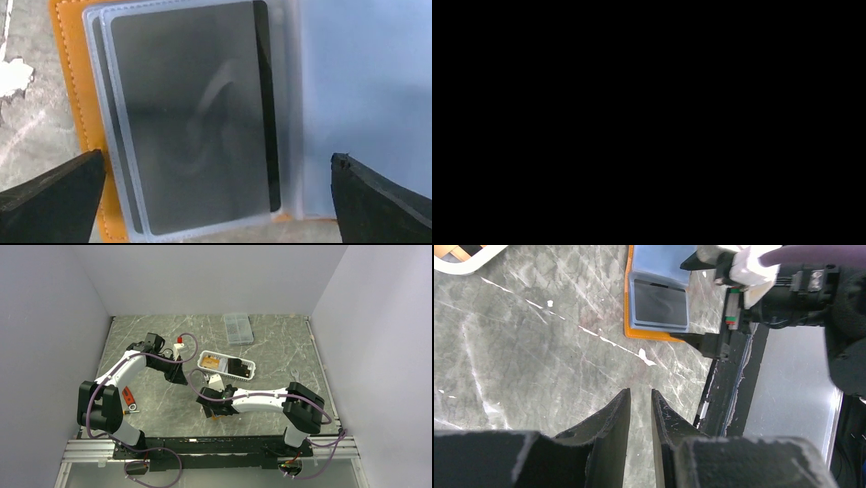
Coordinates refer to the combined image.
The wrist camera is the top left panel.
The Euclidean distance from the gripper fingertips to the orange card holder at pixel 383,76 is sixty-nine millimetres.
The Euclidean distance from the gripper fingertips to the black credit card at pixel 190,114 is twenty millimetres.
